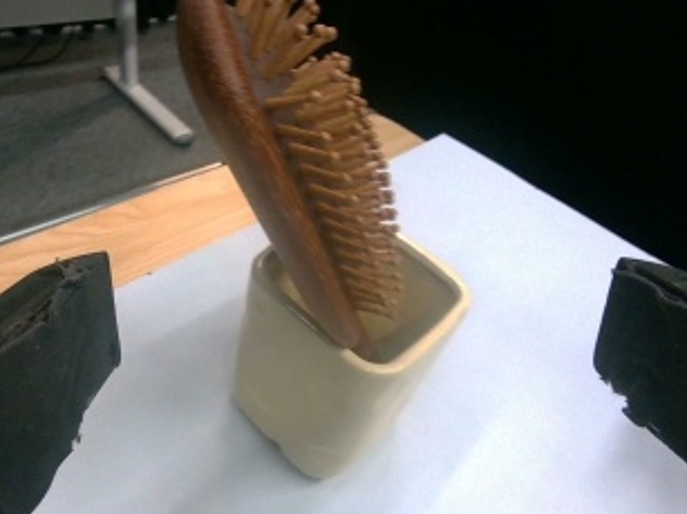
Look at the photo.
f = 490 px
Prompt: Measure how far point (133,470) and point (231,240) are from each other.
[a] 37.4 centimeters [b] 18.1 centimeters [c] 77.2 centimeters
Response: b

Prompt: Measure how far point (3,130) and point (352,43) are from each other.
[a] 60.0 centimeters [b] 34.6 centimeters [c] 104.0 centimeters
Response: c

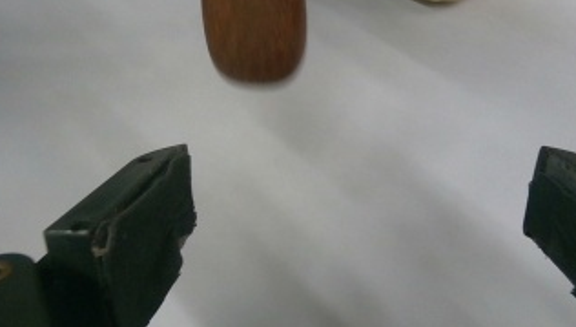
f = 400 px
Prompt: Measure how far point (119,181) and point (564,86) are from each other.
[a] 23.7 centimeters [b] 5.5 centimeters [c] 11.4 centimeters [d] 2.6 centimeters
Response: a

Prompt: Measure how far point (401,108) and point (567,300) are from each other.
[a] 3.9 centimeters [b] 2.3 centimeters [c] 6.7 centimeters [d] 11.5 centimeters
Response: d

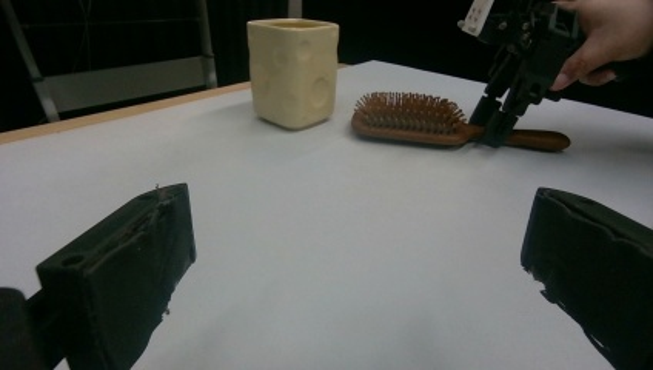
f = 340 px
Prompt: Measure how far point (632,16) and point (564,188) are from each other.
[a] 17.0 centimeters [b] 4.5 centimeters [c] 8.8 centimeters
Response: a

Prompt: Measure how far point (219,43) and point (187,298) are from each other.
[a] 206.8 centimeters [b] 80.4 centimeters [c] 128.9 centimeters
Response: a

